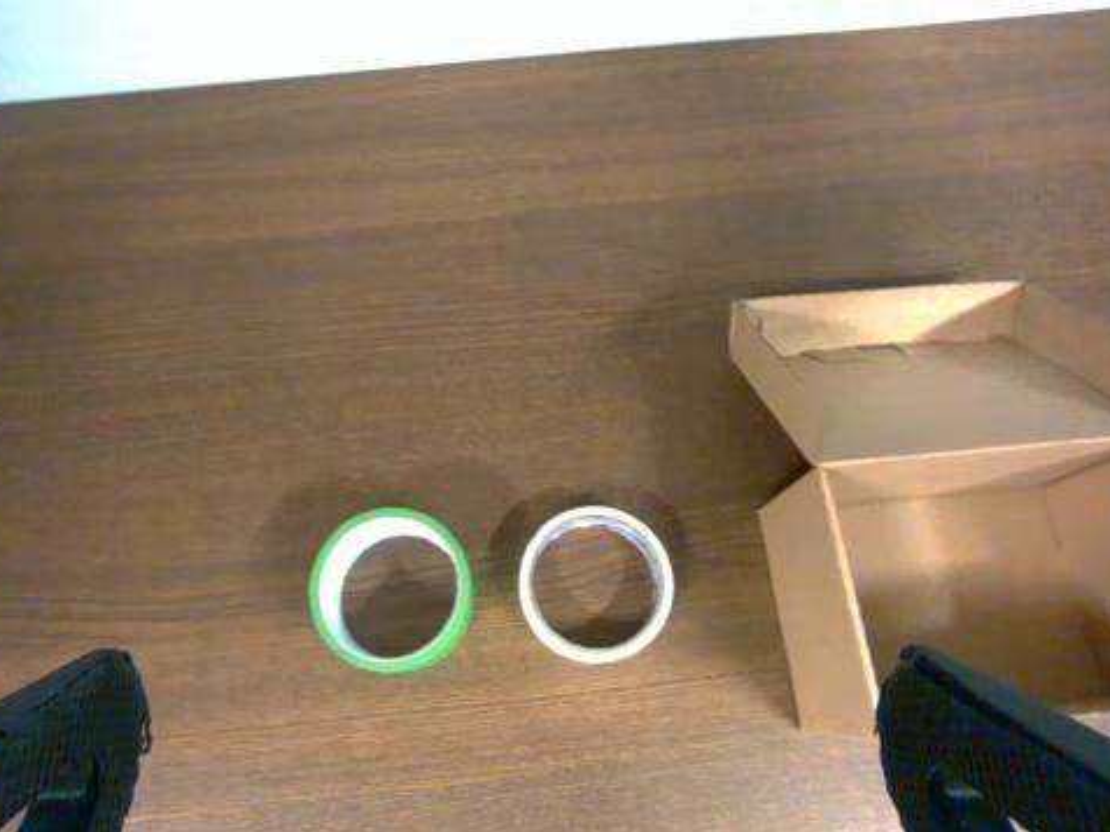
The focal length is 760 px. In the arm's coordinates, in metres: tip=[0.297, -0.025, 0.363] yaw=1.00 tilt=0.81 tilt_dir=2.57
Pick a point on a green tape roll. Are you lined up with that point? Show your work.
Green tape roll: pixel (392, 523)
Spot straight below the gripper: (520, 701)
Gap right in the picture ~ -0.077 m
Gap up in the picture ~ 0.097 m
Picture right, in the arm's axes = (cos(yaw), sin(yaw)) = (cos(1.00), sin(1.00)) = (0.540, 0.841)
Picture up, in the arm's axes = (-sin(yaw), cos(yaw)) = (-0.841, 0.540)
Move = gap right * picture right + gap up * picture up = -0.077 * (0.540, 0.841) + 0.097 * (-0.841, 0.540) = (-0.123, -0.012) m
Target = tip + move = (0.297, -0.025) + (-0.123, -0.012) = (0.174, -0.037) m
Length of the move = sqrt((-0.123)**2 + (-0.012)**2) = 0.124 m
Lined up (within 0.02 m)? 0.124 >= 0.02, so no
